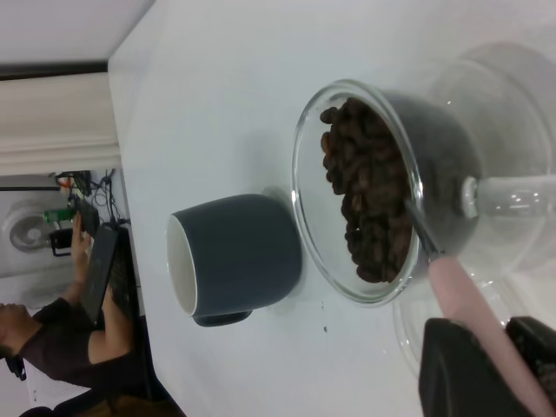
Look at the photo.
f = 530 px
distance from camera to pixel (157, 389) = 207 cm
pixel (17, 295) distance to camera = 302 cm
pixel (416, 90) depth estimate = 28 cm
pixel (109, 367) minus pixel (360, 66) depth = 174 cm
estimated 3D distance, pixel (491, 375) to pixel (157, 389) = 214 cm
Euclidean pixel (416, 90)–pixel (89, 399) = 226 cm
